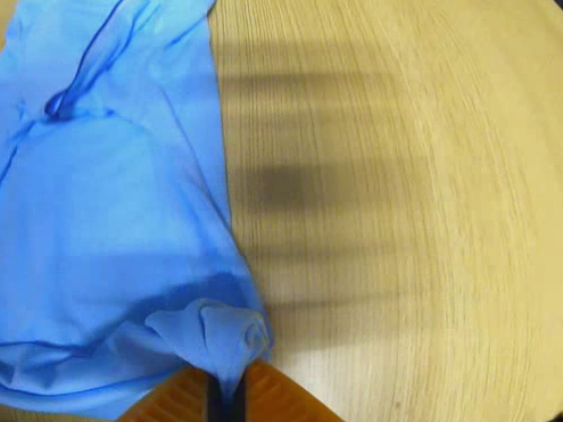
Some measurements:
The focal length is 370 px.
Estimate depth: the spot at pixel (347, 320). Answer in centimetres. Round it.
19 centimeters.

how far away is the spot at pixel (347, 320) from the spot at pixel (238, 414)
Answer in centimetres. Round it.
10 centimeters.

Which of these two is further from the camera: the spot at pixel (126, 307), the spot at pixel (238, 414)?
The spot at pixel (126, 307).

Where along the depth axis is the spot at pixel (114, 286), counting from the camera, in centimetres? Round it.
18 centimeters.

